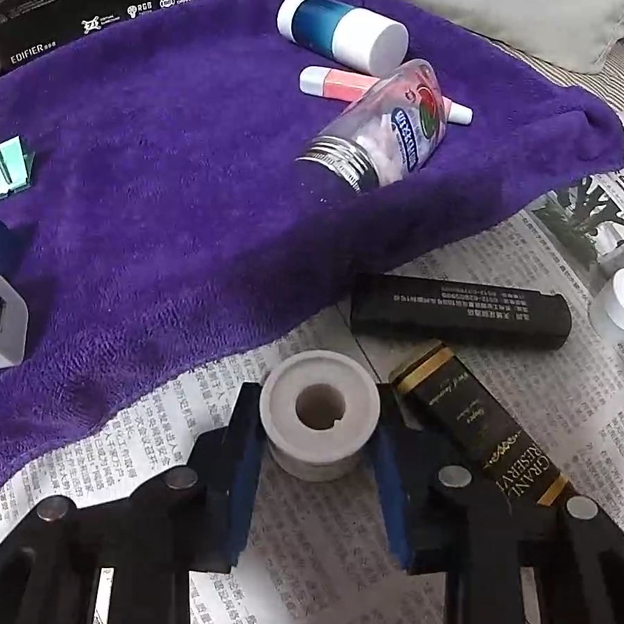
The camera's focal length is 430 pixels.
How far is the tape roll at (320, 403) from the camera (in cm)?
10.3
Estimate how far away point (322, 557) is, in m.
0.10
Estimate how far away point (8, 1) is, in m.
0.20
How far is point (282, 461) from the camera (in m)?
0.11
